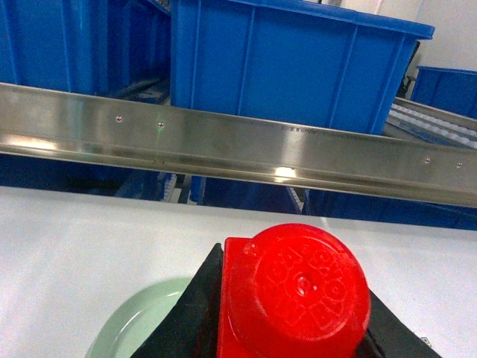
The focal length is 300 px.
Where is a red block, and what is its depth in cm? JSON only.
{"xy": [294, 301], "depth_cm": 6.2}
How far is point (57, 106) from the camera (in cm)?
38.5
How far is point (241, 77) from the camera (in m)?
0.395
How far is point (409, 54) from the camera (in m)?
0.405
